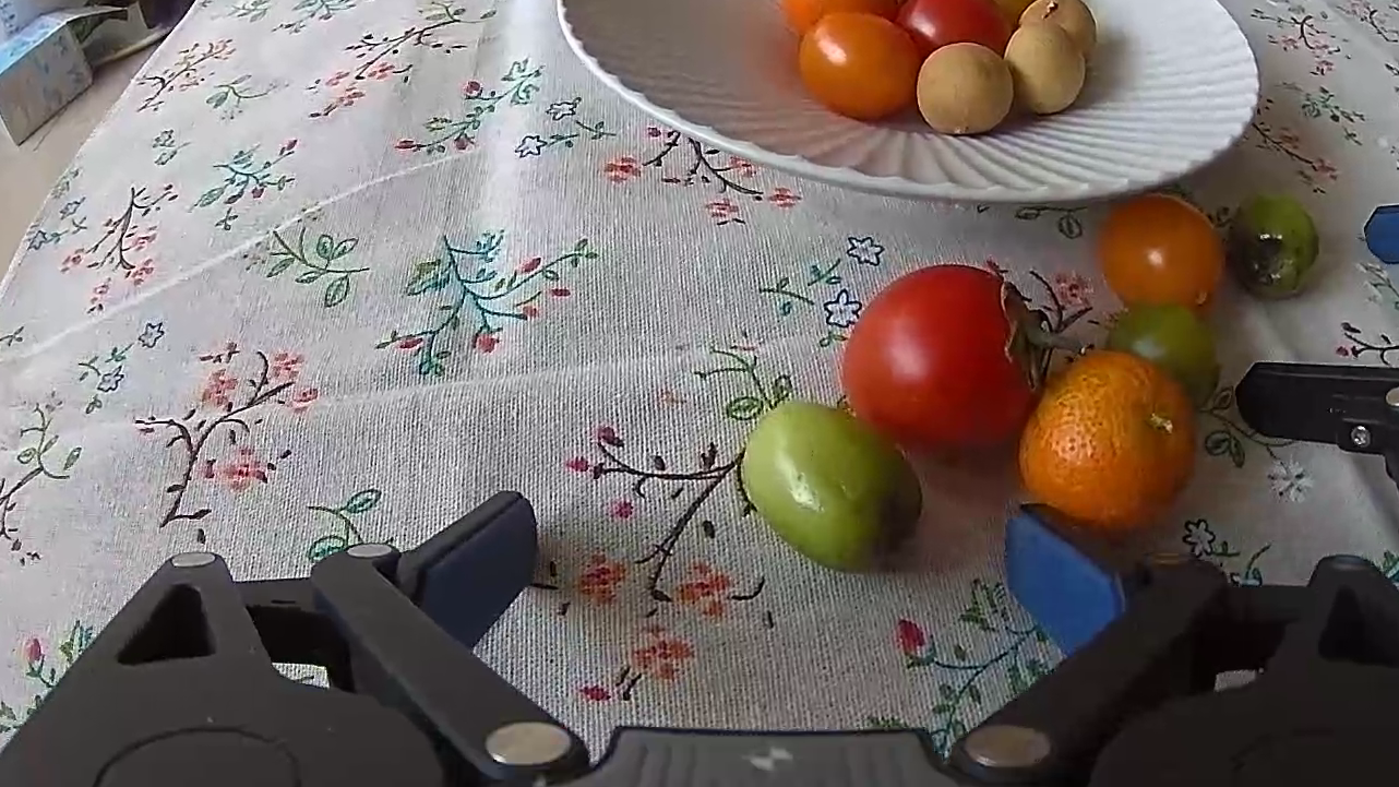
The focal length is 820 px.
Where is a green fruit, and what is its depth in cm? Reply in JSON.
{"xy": [830, 483], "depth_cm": 11.6}
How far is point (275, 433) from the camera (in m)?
0.14
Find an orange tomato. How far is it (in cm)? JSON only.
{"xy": [1160, 249], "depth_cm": 15.0}
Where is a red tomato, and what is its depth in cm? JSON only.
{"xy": [943, 355], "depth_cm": 12.2}
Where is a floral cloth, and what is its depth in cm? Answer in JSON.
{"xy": [358, 285], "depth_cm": 16.5}
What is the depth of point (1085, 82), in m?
0.20
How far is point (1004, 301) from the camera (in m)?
0.12
